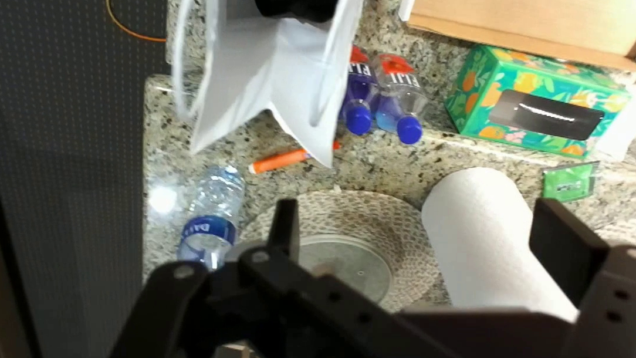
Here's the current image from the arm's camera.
Question: Is the orange marker at 278,162 nearer to the point the photo was taken from than the bag at 241,78?
[A] Yes [B] No
Answer: B

Question: Nearer to camera: the spot at pixel 121,102, or the spot at pixel 26,215?
[A] the spot at pixel 121,102 [B] the spot at pixel 26,215
Answer: A

Question: Range to the spot at pixel 89,306?
[A] 4.85 meters [B] 1.18 meters [C] 9.82 meters [D] 2.39 meters
Answer: D

Question: How much farther than the spot at pixel 619,205 is the spot at pixel 129,131 from the camera?
[A] 3.14 meters [B] 0.98 meters [C] 1.75 meters
Answer: B

Question: Let me know the depth of the spot at pixel 363,263.
[A] 1.40 meters [B] 0.73 meters
Answer: B

Question: Depth estimate for the spot at pixel 75,209, please.
[A] 3.71 meters [B] 1.95 meters
Answer: B

Question: Estimate the distance that separates the spot at pixel 619,205 and the spot at pixel 26,215.
[A] 1.01 meters [B] 4.73 meters [C] 2.19 meters
Answer: C

Question: Calculate the distance from the orange marker at 278,162 to the bag at 241,78.
[A] 0.14 meters [B] 0.24 meters [C] 0.78 meters [D] 0.44 meters
Answer: B

